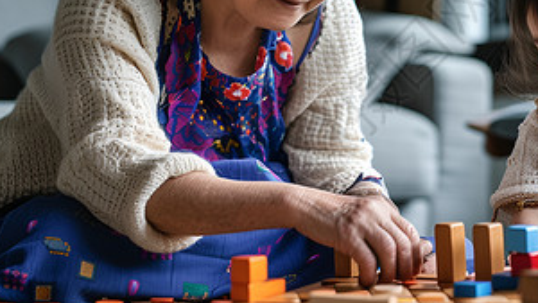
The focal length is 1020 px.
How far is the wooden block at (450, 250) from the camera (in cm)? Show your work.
Opposite edges: (447, 222), (451, 285)
Actual size: about 6.4 cm
Apparent size = sqrt((451 - 447)^2 + (285 - 222)^2) = 63 px
Depth = focal length * actual size / apparent size = 1020 * 6.4 / 63 = 103.6 cm
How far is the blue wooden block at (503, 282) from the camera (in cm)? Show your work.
Opposite edges: (491, 281), (518, 281)
Actual size: about 2.4 cm
Apparent size = 518 - 491 = 27 px
Depth = focal length * actual size / apparent size = 1020 * 2.4 / 27 = 90.7 cm
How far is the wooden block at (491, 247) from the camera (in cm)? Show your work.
Opposite edges: (487, 222), (490, 279)
Actual size: about 5.7 cm
Apparent size = sqrt((490 - 487)^2 + (279 - 222)^2) = 57 px
Depth = focal length * actual size / apparent size = 1020 * 5.7 / 57 = 102.0 cm
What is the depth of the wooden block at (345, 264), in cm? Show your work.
Opposite edges: (339, 251), (339, 277)
Actual size: about 2.8 cm
Apparent size = 277 - 251 = 26 px
Depth = focal length * actual size / apparent size = 1020 * 2.8 / 26 = 109.8 cm
